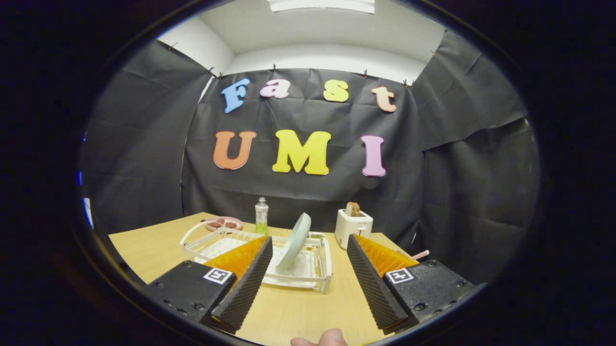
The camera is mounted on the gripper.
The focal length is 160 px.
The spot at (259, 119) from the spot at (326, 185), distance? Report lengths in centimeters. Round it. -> 65
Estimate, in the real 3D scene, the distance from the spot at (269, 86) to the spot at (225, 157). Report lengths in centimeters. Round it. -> 67
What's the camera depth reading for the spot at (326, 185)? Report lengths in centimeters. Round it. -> 90
